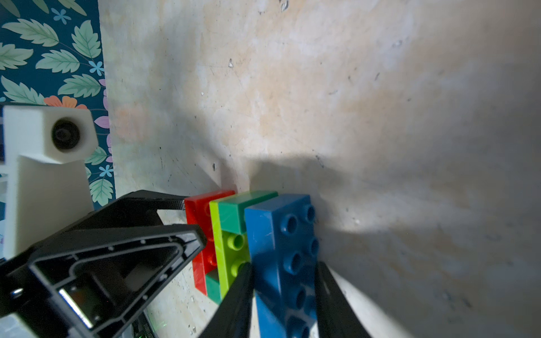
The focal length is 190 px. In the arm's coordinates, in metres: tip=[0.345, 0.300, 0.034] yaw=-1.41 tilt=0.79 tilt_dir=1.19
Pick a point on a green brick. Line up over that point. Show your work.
Green brick: pixel (232, 206)
Where the gripper would land: (280, 272)
Offset right in the picture: about -0.021 m
Offset up in the picture: about 0.031 m
Picture right, in the arm's axes = (cos(yaw), sin(yaw)) = (cos(-1.41), sin(-1.41)) = (0.160, -0.987)
Picture up, in the arm's axes = (-sin(yaw), cos(yaw)) = (0.987, 0.160)
Move = offset right * picture right + offset up * picture up = -0.021 * (0.160, -0.987) + 0.031 * (0.987, 0.160) = (0.027, 0.026) m
Goal = tip + move = (0.345, 0.300) + (0.027, 0.026) = (0.372, 0.326) m
Length of the move = sqrt(0.027^2 + 0.026^2) = 0.037 m
Lined up before the move (within 0.02 m)? 0.037 >= 0.02, so no
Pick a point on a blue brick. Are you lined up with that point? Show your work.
Blue brick: pixel (282, 241)
Where the gripper would land: (280, 272)
Offset right in the picture: about 0.008 m
Offset up in the picture: about 0.021 m
Picture right, in the arm's axes = (cos(yaw), sin(yaw)) = (cos(-1.41), sin(-1.41)) = (0.160, -0.987)
Picture up, in the arm's axes = (-sin(yaw), cos(yaw)) = (0.987, 0.160)
Move = offset right * picture right + offset up * picture up = 0.008 * (0.160, -0.987) + 0.021 * (0.987, 0.160) = (0.022, -0.005) m
Goal = tip + move = (0.345, 0.300) + (0.022, -0.005) = (0.367, 0.295) m
Length of the move = sqrt(0.022^2 + (-0.005)^2) = 0.023 m
Lined up (within 0.02 m)? 0.023 >= 0.02, so no
